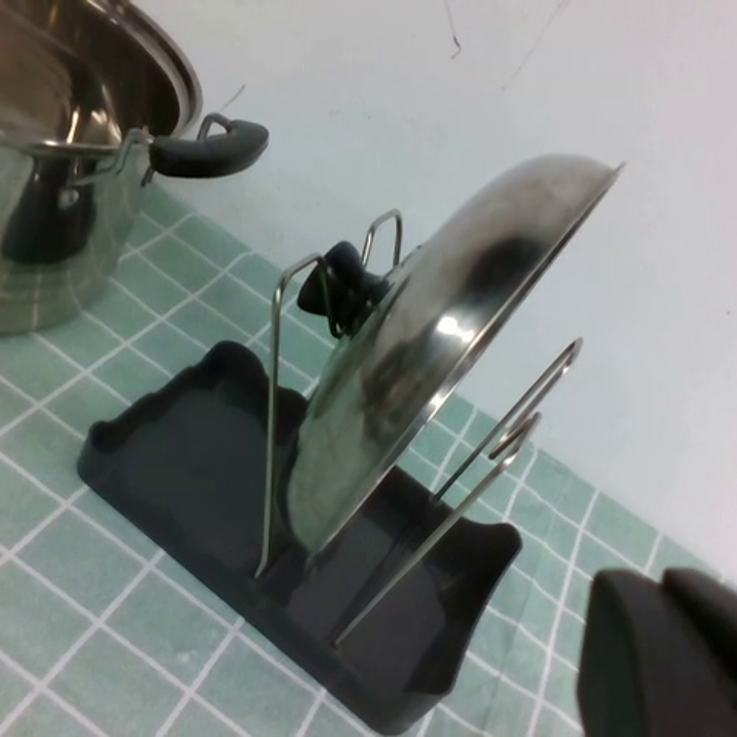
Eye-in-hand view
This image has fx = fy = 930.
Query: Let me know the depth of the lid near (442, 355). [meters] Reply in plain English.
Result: From the viewpoint of this photo, the lid near (442, 355) is 0.31 meters away.
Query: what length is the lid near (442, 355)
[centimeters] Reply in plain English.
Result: Physically, the lid near (442, 355) is about 17 centimeters in length.
